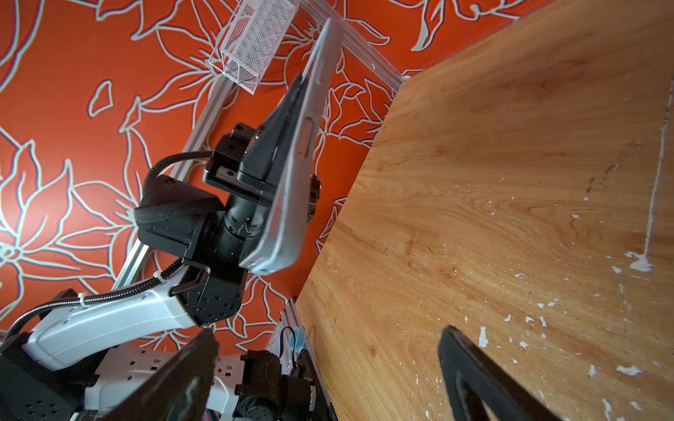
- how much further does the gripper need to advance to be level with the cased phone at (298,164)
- Approx. 0.035 m.
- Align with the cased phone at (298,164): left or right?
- For the cased phone at (298,164), it's left.
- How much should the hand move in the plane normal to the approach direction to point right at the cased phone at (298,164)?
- You'd move 0.011 m left and 0.057 m up.
